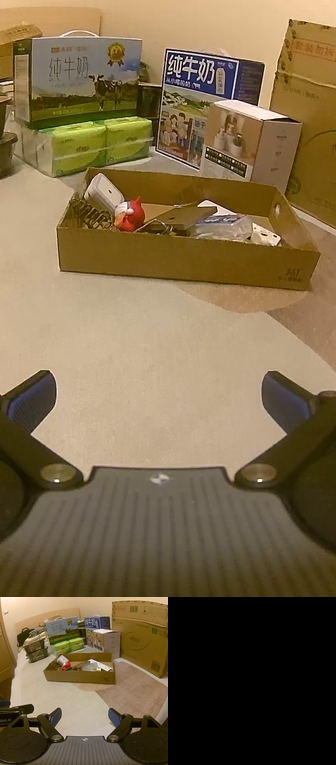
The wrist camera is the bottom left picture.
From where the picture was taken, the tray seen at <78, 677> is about 42.6cm away.
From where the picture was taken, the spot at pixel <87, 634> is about 77.2cm away.
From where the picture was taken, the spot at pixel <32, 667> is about 66.7cm away.
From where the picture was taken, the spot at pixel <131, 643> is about 48.9cm away.
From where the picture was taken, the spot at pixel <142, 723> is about 6.6cm away.
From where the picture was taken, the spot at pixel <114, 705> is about 32.8cm away.
